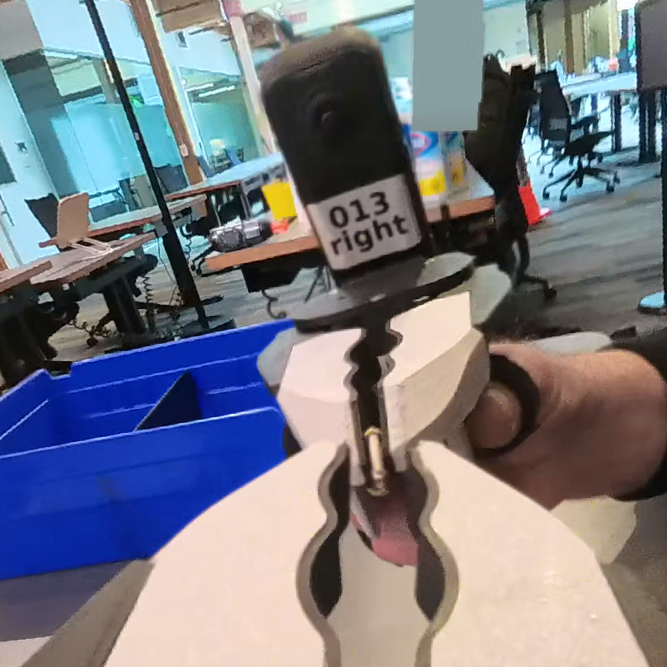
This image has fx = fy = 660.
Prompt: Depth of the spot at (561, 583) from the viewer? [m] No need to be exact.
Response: Roughly 0.08 meters

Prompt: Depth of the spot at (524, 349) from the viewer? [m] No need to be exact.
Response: Roughly 0.26 meters

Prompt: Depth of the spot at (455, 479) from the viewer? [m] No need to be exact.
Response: Roughly 0.11 meters

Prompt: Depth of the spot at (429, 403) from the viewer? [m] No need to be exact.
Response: Roughly 0.17 meters

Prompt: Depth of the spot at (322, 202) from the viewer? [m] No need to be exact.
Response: Roughly 0.28 meters

